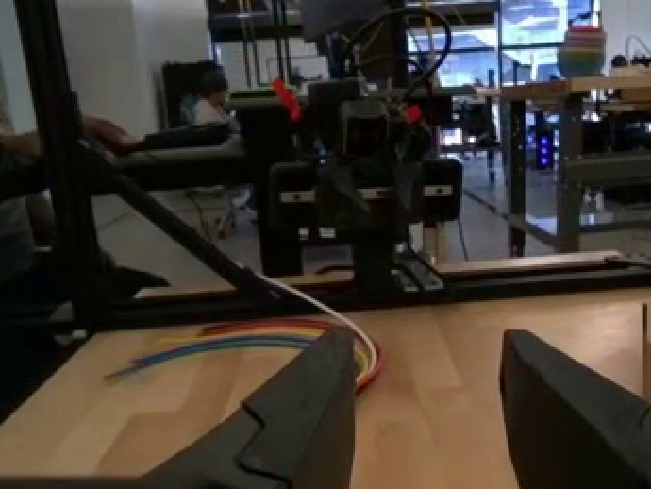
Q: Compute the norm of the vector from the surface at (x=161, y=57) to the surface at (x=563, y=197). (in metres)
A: approximately 4.514 metres
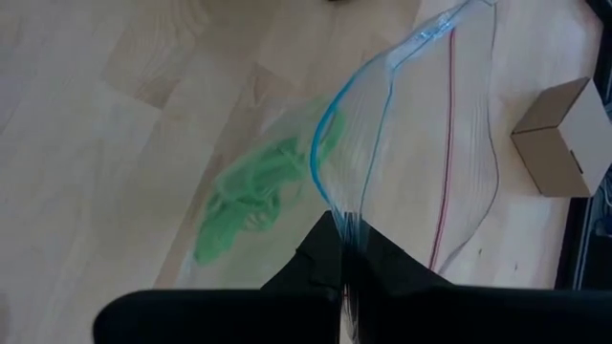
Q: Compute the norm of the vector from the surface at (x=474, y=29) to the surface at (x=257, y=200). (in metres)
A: approximately 0.327 metres
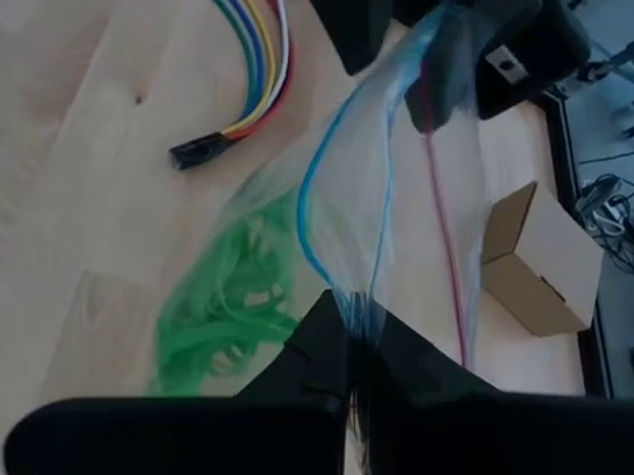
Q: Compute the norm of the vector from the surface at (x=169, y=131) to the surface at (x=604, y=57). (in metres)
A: approximately 3.162 metres
